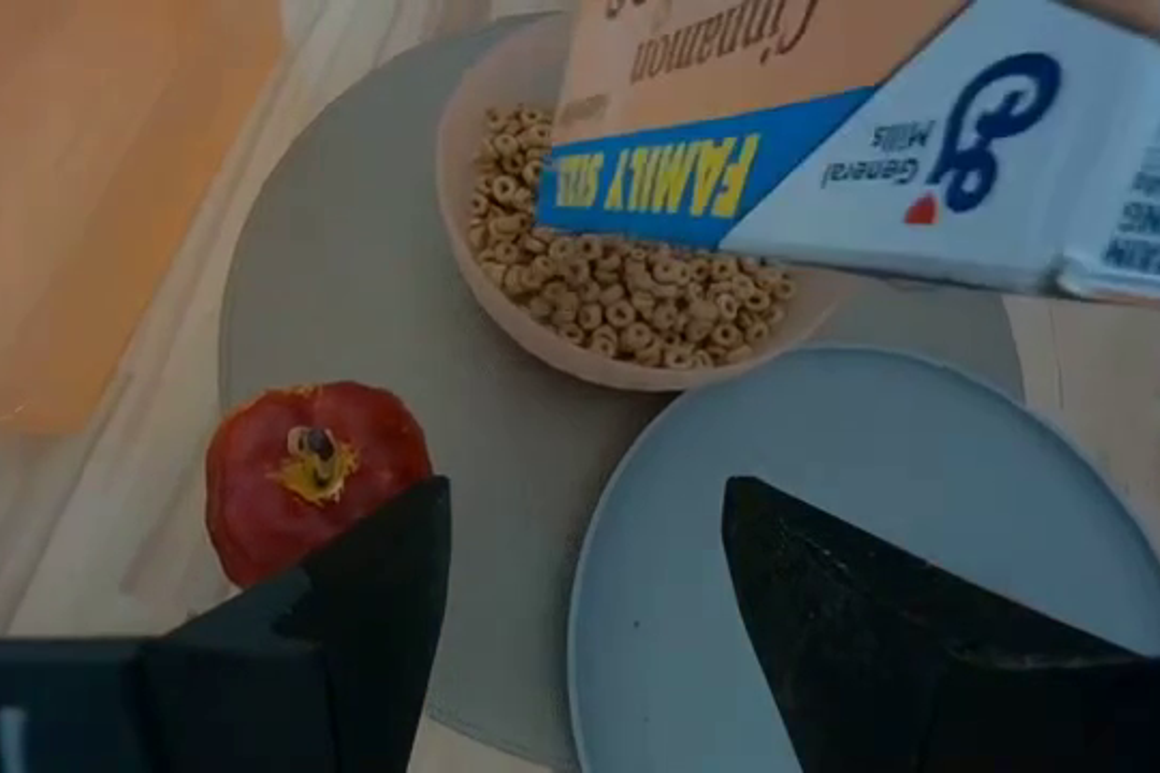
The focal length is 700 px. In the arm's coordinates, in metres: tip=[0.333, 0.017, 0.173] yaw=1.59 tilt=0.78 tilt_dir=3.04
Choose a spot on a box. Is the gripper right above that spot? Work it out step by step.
Box: at (939, 140)
Spot straight below the gripper: (508, 629)
Offset right in the picture ≈ 0.037 m
Offset up in the picture ≈ 0.038 m
Picture right, in the arm's axes = (cos(yaw), sin(yaw)) = (cos(1.59), sin(1.59)) = (-0.019, 1.000)
Picture up, in the arm's axes = (-sin(yaw), cos(yaw)) = (-1.000, -0.019)
Move = offset right * picture right + offset up * picture up = 0.037 * (-0.019, 1.000) + 0.038 * (-1.000, -0.019) = (-0.039, 0.036) m
New position = tip + move = (0.333, 0.017) + (-0.039, 0.036) = (0.294, 0.053) m
Distance to move = sqrt((-0.039)^2 + 0.036^2) = 0.053 m
Lined up (within 0.02 m)? 0.053 >= 0.02, so no
